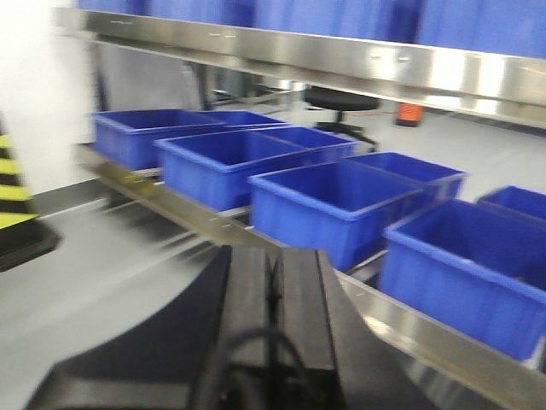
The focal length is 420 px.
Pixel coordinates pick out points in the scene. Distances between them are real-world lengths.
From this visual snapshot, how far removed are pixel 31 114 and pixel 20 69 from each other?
0.628 feet

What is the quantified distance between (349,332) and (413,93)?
78.2 cm

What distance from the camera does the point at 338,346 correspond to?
83 mm

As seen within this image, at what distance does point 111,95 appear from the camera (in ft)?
6.790

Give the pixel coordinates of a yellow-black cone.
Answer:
[13,184]

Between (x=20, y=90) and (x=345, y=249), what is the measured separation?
1561 mm

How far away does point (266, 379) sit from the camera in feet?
0.268

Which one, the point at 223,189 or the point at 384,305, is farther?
the point at 223,189

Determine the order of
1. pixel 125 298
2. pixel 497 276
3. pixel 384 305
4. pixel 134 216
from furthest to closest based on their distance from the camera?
pixel 134 216
pixel 125 298
pixel 384 305
pixel 497 276

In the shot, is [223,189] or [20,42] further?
[20,42]

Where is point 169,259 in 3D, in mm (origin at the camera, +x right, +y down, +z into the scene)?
(-378, 307, 1742)

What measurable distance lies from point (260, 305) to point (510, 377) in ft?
3.027

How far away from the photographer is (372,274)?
3.421 ft

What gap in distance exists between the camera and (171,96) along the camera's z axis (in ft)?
7.474

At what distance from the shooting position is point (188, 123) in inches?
79.80

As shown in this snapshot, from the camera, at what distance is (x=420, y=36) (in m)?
0.790

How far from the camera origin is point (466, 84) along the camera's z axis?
726 mm

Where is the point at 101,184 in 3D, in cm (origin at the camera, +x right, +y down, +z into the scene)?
(-81.3, 0.3, 217.1)
